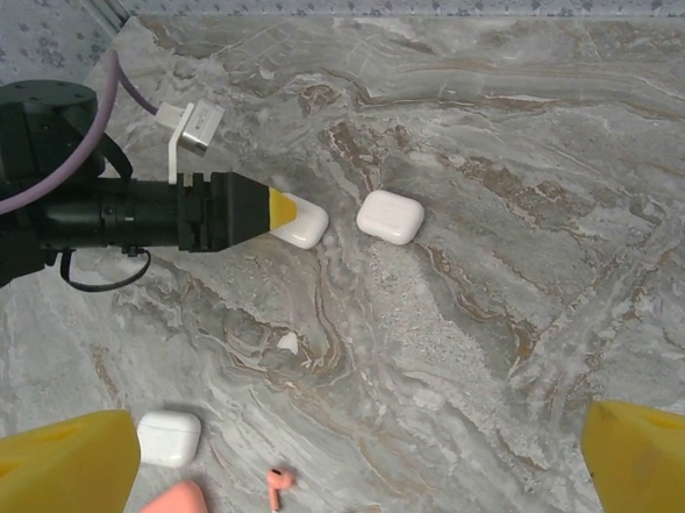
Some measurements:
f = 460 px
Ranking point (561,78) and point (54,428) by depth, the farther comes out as point (561,78).
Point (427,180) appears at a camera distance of 437 millimeters.
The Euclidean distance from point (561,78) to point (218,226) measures 357 millimeters.
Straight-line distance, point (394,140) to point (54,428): 429 millimeters.
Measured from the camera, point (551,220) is 381 millimeters away.
